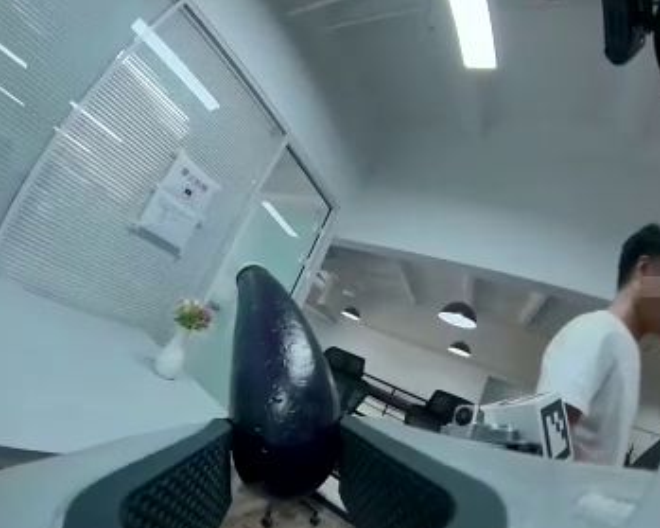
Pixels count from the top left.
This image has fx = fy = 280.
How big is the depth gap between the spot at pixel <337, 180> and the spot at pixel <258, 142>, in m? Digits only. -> 0.84
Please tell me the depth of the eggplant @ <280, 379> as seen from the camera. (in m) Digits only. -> 0.10
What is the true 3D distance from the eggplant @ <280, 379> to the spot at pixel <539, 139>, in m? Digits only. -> 3.35
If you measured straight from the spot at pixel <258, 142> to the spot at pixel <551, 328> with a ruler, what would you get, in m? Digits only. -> 6.45
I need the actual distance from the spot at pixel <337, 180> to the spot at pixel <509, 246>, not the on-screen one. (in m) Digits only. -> 1.61
